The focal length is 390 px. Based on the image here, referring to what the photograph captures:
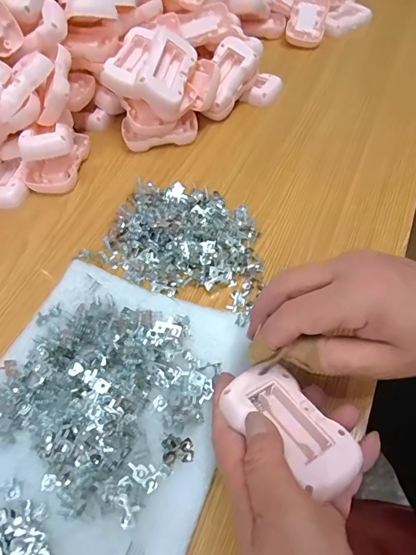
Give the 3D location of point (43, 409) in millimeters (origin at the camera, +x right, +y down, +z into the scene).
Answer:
(-117, 94, 275)

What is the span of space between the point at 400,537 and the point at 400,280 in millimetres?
510

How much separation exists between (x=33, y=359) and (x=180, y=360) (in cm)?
11.2

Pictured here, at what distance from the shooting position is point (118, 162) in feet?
1.506

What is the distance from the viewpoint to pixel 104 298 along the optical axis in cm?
32.9

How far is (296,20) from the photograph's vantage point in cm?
59.9

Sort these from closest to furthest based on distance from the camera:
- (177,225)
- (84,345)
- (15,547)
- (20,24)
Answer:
1. (15,547)
2. (84,345)
3. (177,225)
4. (20,24)

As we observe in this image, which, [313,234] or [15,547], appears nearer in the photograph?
[15,547]

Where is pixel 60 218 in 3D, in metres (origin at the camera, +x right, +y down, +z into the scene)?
(-0.157, -0.062, 0.411)

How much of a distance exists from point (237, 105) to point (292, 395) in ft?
1.331

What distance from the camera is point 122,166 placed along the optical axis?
0.454 metres

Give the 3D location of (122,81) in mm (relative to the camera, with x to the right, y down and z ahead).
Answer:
(-92, -212, 418)

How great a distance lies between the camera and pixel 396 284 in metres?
0.212

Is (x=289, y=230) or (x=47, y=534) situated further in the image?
(x=289, y=230)

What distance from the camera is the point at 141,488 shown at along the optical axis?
0.820 ft

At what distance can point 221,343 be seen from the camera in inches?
12.05

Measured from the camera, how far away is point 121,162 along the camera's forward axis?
18.02 inches

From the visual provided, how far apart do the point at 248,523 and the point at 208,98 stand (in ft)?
1.417

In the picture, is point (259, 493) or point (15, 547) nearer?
point (259, 493)

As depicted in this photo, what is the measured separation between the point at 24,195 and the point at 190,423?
12.19 inches

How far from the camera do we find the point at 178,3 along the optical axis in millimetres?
497

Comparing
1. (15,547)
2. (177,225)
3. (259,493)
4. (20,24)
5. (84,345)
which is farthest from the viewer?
(20,24)

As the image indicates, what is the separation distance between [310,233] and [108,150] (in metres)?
0.263
